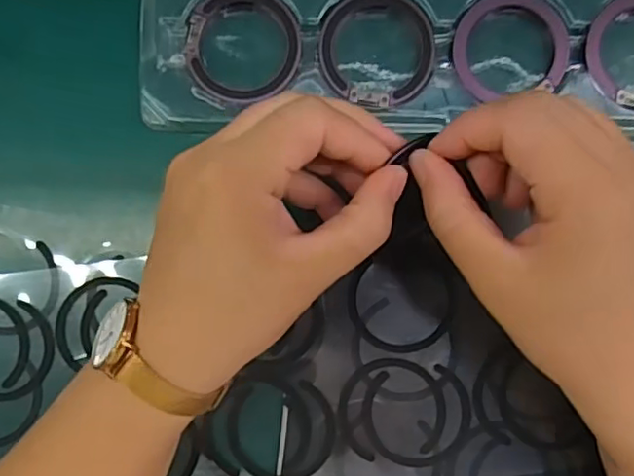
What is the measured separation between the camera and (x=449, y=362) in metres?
0.31

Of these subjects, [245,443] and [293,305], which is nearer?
[293,305]

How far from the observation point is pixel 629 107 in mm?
304

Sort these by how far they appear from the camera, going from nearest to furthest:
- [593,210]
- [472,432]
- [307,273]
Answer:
[593,210]
[307,273]
[472,432]

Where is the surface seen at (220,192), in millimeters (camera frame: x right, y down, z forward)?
(-31, -15, 196)

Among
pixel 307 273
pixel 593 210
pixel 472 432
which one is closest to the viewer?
pixel 593 210

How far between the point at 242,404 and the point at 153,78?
0.17 m

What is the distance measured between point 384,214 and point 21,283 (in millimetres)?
201

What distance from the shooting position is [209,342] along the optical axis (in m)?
0.21

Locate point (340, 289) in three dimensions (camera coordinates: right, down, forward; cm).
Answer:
(1.2, 2.7, 31.2)

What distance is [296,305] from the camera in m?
0.22

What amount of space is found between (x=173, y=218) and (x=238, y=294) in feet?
0.11

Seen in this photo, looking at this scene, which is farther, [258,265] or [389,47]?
[389,47]

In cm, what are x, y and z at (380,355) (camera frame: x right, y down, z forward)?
(3.2, 6.0, 30.9)

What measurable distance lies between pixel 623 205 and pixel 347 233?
0.09 metres

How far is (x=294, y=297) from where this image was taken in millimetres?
216

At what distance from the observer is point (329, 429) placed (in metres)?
0.30

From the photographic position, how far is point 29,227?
31.5cm

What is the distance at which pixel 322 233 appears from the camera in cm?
21.0

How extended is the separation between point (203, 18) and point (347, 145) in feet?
0.45

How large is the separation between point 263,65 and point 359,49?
0.05m

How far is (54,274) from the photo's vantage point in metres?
0.31

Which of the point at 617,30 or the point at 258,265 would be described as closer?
the point at 258,265
